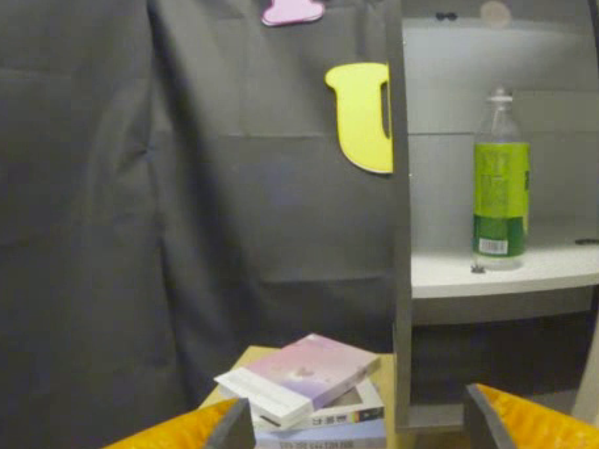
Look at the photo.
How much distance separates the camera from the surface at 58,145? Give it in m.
roughly 0.856 m

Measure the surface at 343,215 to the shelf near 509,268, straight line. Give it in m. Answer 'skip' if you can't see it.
roughly 0.647 m

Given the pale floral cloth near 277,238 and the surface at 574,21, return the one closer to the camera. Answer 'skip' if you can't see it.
skip

